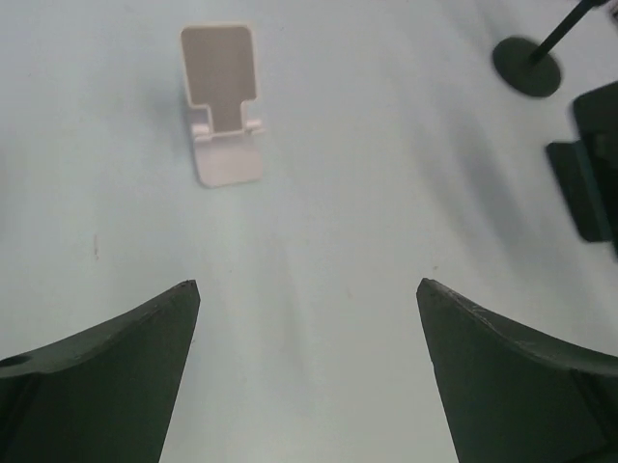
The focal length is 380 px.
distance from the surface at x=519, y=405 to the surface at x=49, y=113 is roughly 463 mm
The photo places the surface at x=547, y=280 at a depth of 439 mm.
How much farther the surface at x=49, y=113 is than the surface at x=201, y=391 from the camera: 63 mm.
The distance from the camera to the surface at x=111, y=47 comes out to 427 mm.
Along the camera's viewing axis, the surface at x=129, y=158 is 382 mm out.
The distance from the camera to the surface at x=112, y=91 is 406 mm.
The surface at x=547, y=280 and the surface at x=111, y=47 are 572 mm apart.
